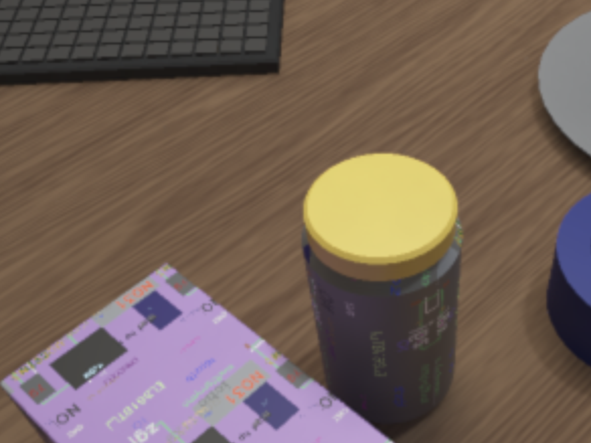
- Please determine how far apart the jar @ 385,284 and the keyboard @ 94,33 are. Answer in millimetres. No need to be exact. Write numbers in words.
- four hundred thirty-three millimetres
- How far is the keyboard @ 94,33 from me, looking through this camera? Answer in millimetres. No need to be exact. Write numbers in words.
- six hundred seventy-seven millimetres
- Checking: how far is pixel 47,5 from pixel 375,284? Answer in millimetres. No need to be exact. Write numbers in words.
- four hundred ninety-one millimetres
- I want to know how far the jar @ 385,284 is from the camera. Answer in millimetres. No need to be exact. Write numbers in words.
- three hundred thirty-two millimetres
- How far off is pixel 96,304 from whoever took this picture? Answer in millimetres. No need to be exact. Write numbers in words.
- five hundred millimetres
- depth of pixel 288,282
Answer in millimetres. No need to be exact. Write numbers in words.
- four hundred ninety-four millimetres
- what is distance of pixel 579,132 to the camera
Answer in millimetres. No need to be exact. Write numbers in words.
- five hundred thirty-nine millimetres
